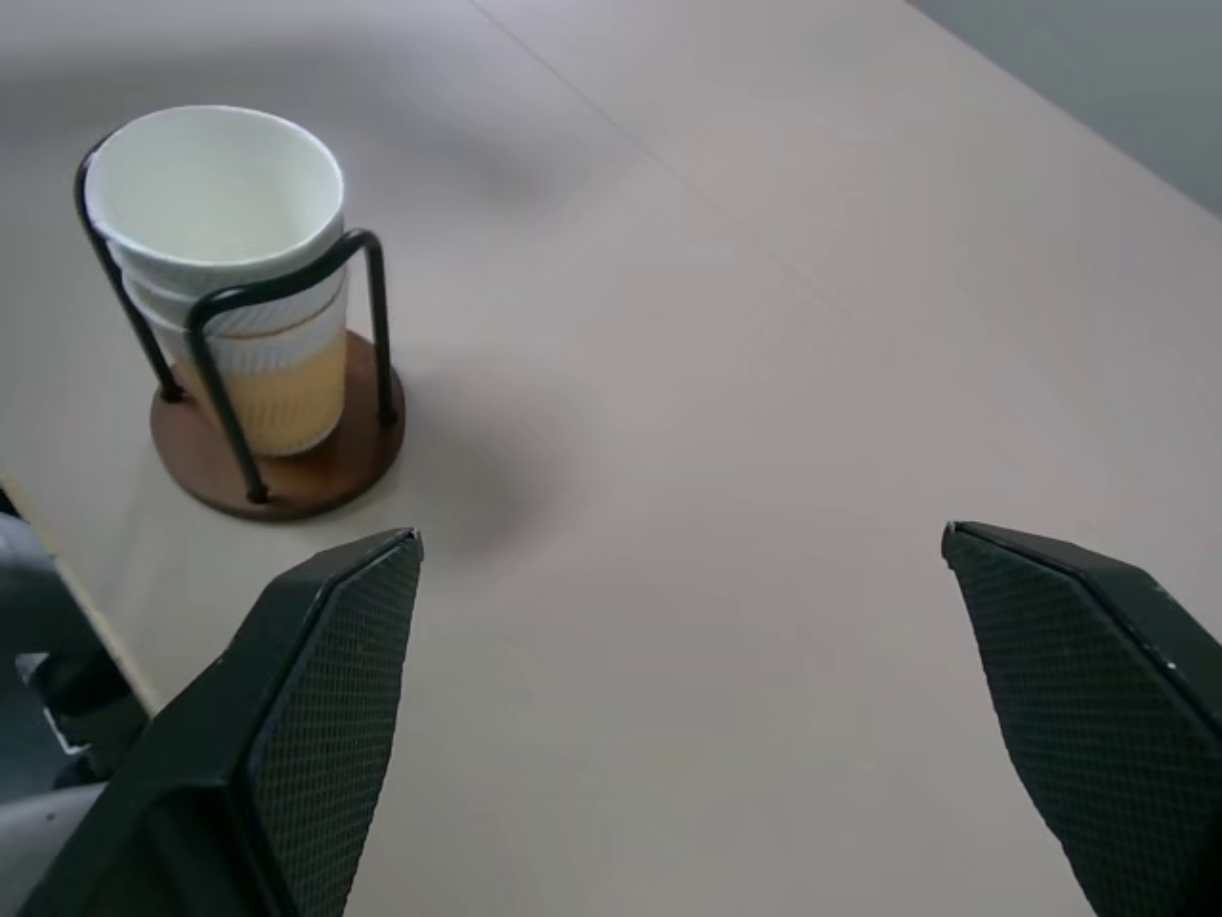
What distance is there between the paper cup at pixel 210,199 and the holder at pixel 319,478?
121 mm
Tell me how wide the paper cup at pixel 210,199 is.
71 mm
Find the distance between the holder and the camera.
321 mm
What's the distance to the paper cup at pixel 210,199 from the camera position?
244 mm
